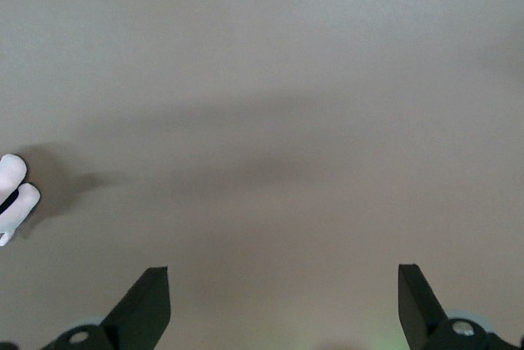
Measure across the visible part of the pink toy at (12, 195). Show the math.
Physical size ~ 13.5 cm
Edge pixels: (12, 154), (12, 236)
Apparent size = 236 - 154 = 82 px
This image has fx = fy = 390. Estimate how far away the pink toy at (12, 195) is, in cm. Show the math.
Depth = focal length * physical size / apparent size = 390 * 13.5 / 82 = 64.2 cm
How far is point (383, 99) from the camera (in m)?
0.584
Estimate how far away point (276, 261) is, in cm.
65.0
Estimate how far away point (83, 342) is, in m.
0.101
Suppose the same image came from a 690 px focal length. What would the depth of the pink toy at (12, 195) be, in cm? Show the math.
Depth = focal length * physical size / apparent size = 690 * 13.5 / 82 = 113.6 cm
